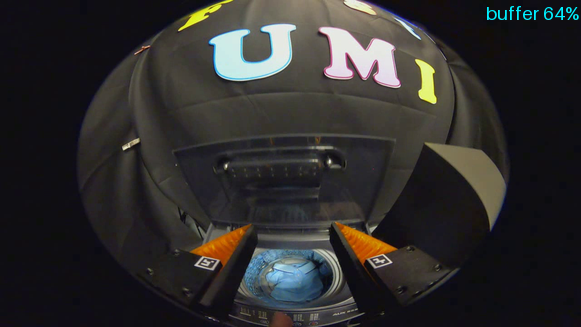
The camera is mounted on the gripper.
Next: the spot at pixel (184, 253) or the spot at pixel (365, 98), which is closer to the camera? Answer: The spot at pixel (184, 253).
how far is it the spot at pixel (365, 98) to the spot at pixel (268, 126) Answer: Around 40.2 cm.
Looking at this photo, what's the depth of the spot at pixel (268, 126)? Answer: Around 51.6 cm.
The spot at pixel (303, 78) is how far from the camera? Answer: Around 42.3 cm.
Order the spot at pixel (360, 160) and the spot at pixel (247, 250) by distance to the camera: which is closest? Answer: The spot at pixel (247, 250).
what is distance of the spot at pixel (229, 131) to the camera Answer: Around 50.9 cm.
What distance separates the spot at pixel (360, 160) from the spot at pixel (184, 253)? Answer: Around 24.2 cm.
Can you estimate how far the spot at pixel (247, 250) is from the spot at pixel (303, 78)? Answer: Around 54.8 cm.
